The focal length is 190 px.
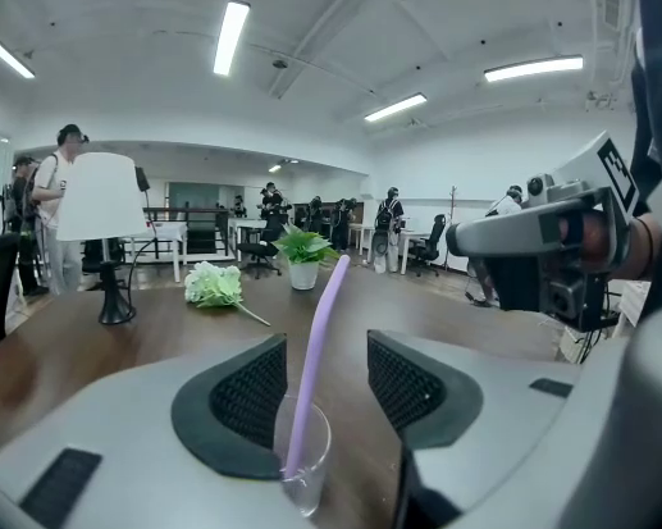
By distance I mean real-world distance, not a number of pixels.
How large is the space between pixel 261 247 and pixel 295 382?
2642 mm

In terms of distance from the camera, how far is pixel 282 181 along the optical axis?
4641mm

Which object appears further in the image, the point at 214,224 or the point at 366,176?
the point at 366,176

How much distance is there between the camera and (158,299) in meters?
0.445

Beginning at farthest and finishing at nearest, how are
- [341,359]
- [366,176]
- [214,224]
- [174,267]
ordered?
[366,176]
[214,224]
[174,267]
[341,359]

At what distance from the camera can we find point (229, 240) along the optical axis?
383.6cm

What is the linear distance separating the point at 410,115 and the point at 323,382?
447.3 centimetres

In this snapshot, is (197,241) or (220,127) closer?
(220,127)

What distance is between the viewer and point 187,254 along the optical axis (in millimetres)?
3272

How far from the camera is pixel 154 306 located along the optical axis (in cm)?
40.6

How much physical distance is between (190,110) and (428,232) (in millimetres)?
5131

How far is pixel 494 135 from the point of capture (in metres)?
2.348

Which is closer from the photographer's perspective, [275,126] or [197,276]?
[197,276]

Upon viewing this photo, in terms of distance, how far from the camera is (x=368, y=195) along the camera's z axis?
4.908 m

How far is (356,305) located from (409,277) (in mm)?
3107

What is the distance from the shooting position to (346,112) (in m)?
3.485

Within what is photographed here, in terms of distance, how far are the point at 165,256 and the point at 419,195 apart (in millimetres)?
5142

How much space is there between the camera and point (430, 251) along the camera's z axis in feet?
11.243

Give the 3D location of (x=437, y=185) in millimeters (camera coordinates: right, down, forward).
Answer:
(2204, -1586, 3475)

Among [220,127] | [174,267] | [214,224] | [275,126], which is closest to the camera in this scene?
[174,267]

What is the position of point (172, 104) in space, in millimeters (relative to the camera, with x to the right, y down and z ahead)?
(-2661, -2562, 1979)

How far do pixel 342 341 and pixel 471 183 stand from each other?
3981 mm

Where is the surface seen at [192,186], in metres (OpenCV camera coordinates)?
(-3.300, -1.777, 3.755)
